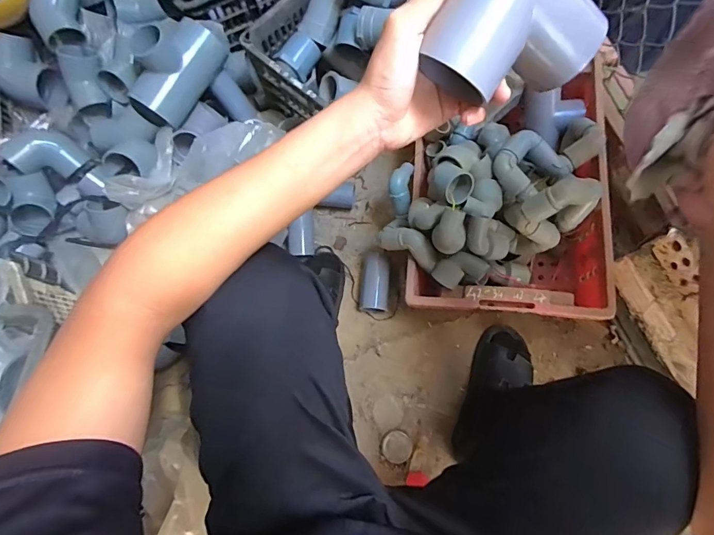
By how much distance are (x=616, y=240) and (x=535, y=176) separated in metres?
0.270

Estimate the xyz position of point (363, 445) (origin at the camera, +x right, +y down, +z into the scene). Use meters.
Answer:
(0.015, 0.349, 0.808)

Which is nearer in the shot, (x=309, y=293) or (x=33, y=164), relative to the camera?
(x=309, y=293)

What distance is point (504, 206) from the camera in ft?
2.378

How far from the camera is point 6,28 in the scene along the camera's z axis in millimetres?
813

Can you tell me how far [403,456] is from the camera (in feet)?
2.567

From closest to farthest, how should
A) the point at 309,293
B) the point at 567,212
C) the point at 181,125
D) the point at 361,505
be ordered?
the point at 309,293 < the point at 361,505 < the point at 567,212 < the point at 181,125

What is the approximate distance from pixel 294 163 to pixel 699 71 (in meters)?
0.303

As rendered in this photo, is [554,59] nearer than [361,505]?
Yes

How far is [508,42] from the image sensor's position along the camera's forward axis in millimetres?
279

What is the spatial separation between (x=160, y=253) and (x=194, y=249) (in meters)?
0.023

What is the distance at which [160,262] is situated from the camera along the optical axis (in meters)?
0.311

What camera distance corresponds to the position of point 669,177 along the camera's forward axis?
304 millimetres

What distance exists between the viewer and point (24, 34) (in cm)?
85.1

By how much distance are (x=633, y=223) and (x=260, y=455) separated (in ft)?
2.750

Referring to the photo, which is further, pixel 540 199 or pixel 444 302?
pixel 444 302

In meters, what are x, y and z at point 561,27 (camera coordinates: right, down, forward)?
(0.148, -0.173, 0.287)

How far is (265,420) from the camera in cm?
36.3

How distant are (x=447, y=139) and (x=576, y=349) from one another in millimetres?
497

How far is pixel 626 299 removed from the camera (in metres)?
0.760

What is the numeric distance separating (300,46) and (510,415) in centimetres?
80.0

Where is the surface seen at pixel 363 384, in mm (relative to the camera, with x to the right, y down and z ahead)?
(15, 236, 834)

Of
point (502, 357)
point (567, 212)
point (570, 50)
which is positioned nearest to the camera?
point (570, 50)
